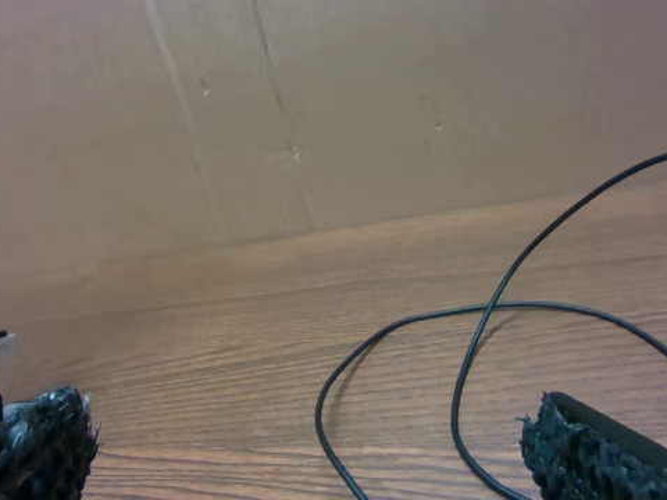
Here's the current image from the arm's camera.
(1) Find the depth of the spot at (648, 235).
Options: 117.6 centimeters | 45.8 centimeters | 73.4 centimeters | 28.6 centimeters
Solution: 45.8 centimeters
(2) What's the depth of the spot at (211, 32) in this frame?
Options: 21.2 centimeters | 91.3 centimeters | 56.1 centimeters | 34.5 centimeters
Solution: 56.1 centimeters
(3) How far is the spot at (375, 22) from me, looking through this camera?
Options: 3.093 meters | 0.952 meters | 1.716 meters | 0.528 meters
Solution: 0.528 meters
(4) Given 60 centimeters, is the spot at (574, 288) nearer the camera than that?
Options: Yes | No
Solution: Yes
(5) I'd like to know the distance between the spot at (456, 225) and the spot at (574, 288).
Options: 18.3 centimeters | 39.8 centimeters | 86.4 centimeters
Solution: 18.3 centimeters
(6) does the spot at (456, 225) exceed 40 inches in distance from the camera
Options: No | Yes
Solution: No
